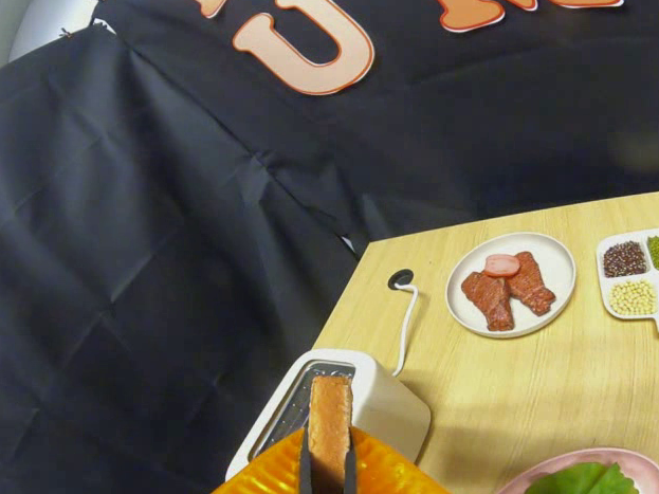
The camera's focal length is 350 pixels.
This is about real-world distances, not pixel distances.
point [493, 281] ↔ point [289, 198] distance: 72.4 cm
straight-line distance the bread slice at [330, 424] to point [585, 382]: 33.9 cm
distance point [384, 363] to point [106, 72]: 120.1 cm
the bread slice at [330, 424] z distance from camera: 11.7 cm
